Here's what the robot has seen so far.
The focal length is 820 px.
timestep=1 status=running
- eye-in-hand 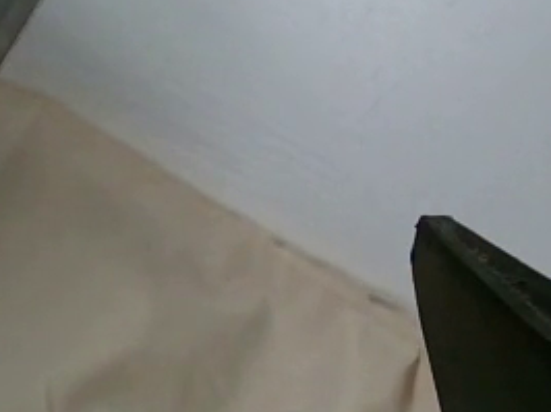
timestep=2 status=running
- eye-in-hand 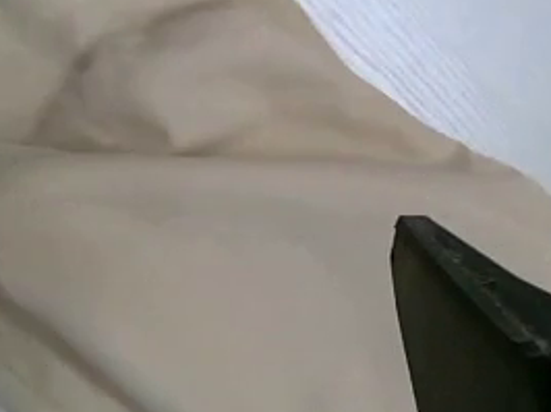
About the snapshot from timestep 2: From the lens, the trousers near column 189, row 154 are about 368 millimeters away.
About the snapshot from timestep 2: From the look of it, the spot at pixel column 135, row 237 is 368 millimeters from the camera.
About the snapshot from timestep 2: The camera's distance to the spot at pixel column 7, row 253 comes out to 352 millimeters.
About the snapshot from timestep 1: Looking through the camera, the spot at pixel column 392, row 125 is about 310 millimeters away.
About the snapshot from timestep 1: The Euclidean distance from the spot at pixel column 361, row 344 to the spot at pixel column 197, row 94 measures 129 millimeters.
